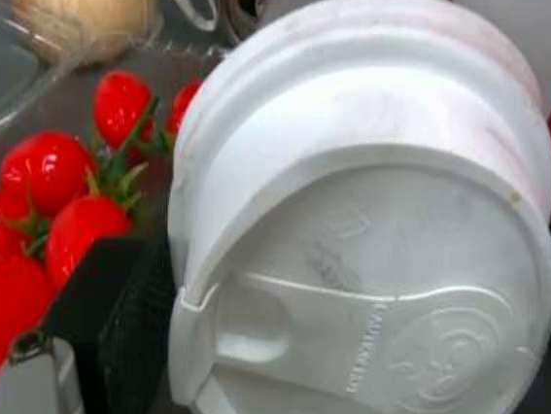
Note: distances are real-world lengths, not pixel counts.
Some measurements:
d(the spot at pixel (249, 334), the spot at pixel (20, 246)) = 12.1 centimeters
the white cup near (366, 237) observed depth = 8.6 centimeters
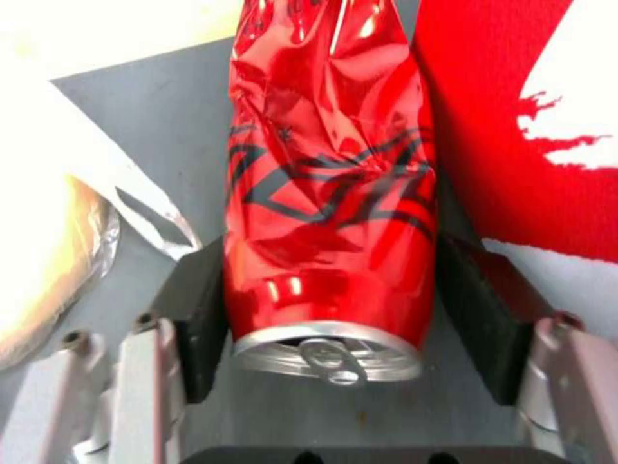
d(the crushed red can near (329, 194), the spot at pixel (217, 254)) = 3.9 centimeters
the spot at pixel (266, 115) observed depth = 10.5 centimeters
